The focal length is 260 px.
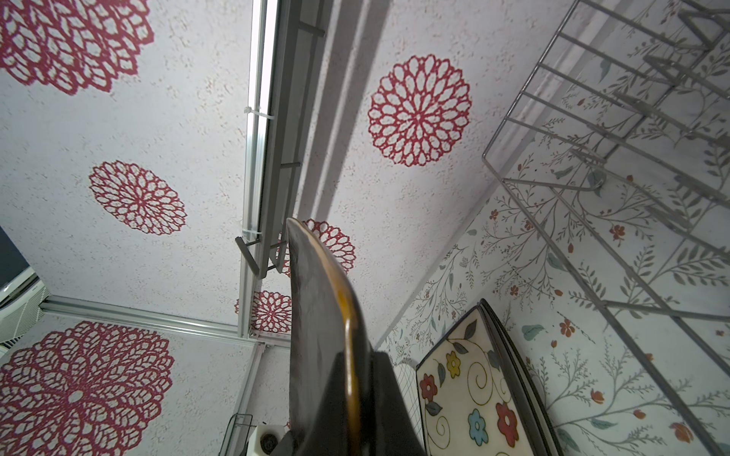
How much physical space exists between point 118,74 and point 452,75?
501mm

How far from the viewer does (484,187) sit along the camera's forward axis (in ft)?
1.632

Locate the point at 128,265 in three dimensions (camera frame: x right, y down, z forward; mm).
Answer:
(-577, 99, 628)

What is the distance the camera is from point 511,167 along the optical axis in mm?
424

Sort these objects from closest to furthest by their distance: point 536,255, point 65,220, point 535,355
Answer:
point 535,355 < point 536,255 < point 65,220

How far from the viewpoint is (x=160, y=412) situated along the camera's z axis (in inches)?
24.97

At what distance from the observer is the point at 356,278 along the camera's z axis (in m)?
0.674

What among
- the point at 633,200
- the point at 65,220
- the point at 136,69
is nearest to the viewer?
the point at 633,200

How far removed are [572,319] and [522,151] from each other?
0.246 meters

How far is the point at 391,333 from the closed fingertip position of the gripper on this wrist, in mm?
689

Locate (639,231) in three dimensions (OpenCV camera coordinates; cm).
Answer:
(26.1, 0.8, 24.1)

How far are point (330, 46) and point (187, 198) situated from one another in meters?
0.390

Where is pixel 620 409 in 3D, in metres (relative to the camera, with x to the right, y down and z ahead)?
(0.227, 0.154, 0.225)

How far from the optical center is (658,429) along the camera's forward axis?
200 millimetres

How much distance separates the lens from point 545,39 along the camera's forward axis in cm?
36.2

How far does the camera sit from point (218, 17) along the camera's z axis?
1.119ft

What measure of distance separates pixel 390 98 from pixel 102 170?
1.767 ft

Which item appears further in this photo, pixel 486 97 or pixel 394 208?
pixel 394 208

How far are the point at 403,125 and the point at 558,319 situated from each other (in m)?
0.335

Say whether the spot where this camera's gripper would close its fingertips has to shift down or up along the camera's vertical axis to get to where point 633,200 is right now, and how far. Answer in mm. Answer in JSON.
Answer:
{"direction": "up", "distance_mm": 70}

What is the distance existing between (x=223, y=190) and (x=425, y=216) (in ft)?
1.361

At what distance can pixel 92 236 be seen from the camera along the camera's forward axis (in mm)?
569

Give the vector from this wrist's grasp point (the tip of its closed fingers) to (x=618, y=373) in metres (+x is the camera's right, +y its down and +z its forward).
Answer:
(0.233, 0.078, 0.137)

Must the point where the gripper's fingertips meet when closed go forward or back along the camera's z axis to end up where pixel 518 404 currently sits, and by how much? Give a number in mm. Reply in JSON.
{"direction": "forward", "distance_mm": 175}

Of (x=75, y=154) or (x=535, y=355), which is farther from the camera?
(x=75, y=154)

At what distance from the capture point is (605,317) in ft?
0.823

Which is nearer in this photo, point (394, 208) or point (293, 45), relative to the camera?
point (293, 45)
